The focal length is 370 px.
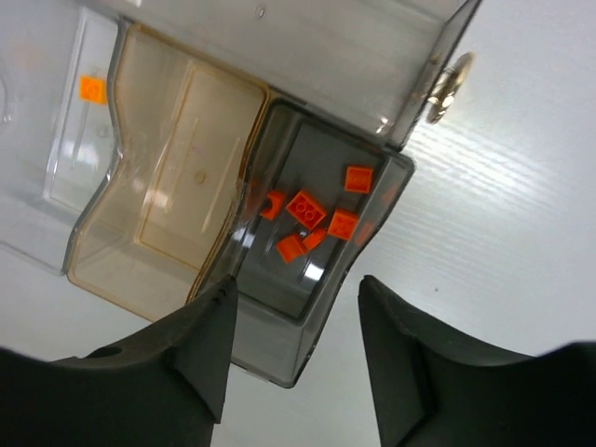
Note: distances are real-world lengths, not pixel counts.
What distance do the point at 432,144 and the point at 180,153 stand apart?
0.573 feet

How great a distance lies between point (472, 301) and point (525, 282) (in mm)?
38

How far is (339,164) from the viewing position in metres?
0.249

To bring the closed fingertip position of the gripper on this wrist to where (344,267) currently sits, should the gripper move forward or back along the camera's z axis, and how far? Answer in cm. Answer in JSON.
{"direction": "forward", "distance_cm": 8.7}

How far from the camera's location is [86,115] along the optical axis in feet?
0.867

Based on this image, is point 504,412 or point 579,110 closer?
point 504,412

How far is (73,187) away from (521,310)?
349 millimetres

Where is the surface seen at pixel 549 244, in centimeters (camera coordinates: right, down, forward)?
(16.8, 1.3, 24.6)

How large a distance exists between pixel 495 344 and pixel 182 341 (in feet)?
0.866

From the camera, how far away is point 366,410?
30.6cm

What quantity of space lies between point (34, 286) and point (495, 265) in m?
0.375

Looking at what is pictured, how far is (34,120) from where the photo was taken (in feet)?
0.889

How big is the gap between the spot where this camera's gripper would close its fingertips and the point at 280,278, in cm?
13.4

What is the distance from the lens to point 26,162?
282 mm

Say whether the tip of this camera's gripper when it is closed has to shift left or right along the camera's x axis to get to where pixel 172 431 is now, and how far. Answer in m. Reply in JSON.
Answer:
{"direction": "left", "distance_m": 0.023}

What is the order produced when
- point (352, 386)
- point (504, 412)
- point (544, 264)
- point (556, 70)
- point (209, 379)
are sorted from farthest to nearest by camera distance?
point (352, 386), point (544, 264), point (556, 70), point (209, 379), point (504, 412)

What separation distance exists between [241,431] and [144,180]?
0.779ft

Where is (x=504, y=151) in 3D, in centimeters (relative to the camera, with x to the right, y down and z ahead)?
(12.9, -4.8, 23.3)

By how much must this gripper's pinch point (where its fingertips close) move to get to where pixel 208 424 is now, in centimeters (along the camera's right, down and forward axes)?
(-2.3, 2.9, -5.2)

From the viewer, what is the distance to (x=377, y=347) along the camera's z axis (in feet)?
0.357

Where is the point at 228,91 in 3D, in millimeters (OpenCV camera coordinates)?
(-50, -90, 246)

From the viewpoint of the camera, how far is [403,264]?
26.4cm

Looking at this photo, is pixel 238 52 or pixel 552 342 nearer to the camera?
pixel 238 52

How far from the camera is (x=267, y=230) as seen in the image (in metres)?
0.270

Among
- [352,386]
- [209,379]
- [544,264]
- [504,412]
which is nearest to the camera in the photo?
[504,412]

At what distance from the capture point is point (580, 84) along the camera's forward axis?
8.52 inches
